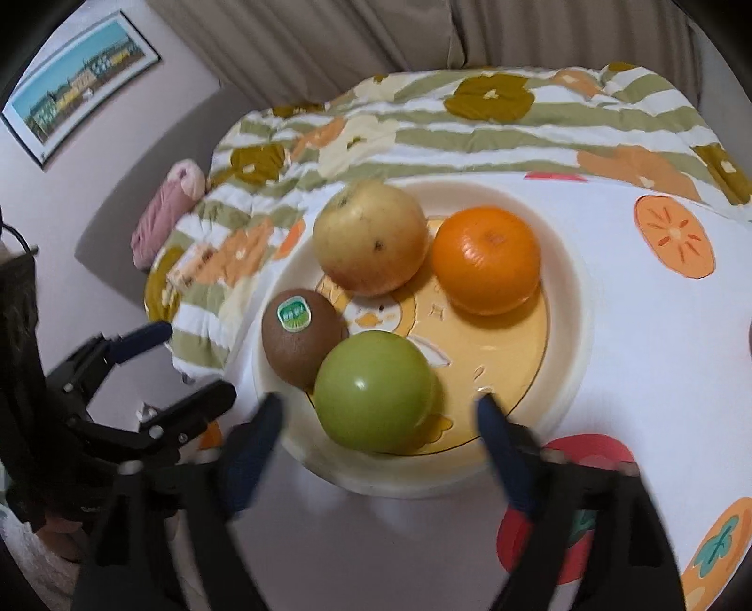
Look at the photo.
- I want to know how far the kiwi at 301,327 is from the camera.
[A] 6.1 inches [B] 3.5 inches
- [A] 6.1 inches
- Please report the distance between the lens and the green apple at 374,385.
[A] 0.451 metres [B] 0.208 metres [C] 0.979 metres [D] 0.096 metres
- [D] 0.096 metres
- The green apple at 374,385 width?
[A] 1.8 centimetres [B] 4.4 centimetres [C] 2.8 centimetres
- [B] 4.4 centimetres
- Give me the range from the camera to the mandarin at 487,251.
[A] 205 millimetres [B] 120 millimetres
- [B] 120 millimetres
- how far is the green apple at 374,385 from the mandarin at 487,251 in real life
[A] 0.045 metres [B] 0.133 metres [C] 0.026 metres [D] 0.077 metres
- [D] 0.077 metres
